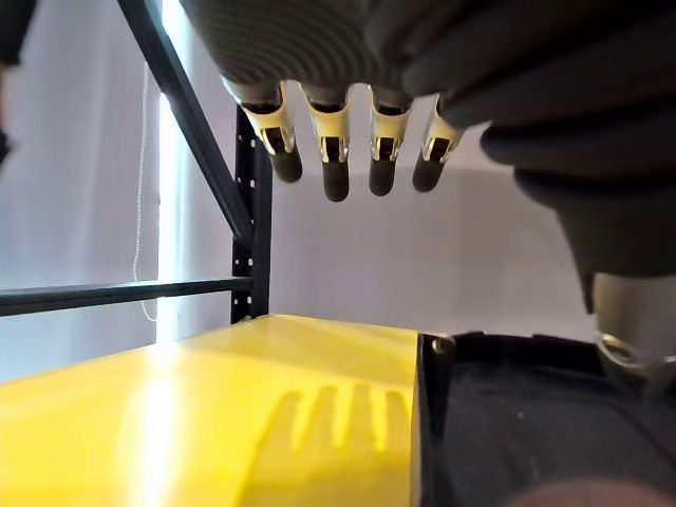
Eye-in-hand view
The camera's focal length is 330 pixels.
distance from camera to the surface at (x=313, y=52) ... 6cm
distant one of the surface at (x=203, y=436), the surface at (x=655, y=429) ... the surface at (x=655, y=429)
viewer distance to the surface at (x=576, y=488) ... 15cm
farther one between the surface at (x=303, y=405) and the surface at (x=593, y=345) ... the surface at (x=593, y=345)
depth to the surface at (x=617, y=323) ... 10cm
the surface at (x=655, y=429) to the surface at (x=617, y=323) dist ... 16cm
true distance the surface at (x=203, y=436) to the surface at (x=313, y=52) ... 14cm
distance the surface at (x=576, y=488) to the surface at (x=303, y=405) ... 13cm
